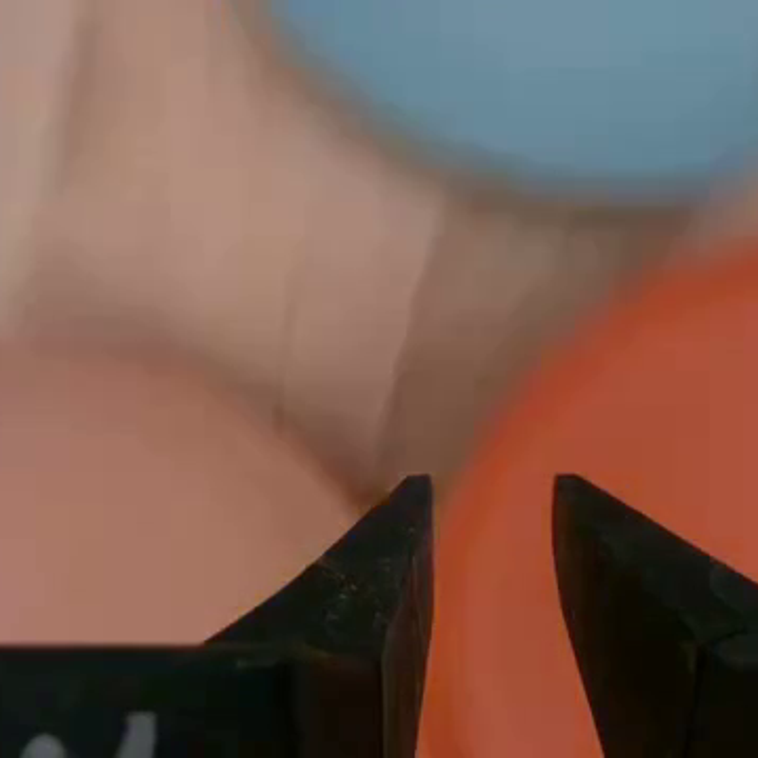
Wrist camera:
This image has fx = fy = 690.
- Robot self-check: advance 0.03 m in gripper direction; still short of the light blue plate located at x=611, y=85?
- yes
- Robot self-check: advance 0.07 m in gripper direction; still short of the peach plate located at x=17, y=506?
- no
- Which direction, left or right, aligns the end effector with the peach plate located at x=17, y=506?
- left
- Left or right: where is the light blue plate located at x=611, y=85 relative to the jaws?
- right
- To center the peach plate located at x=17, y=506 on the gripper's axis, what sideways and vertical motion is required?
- left by 0.109 m; down by 0.028 m
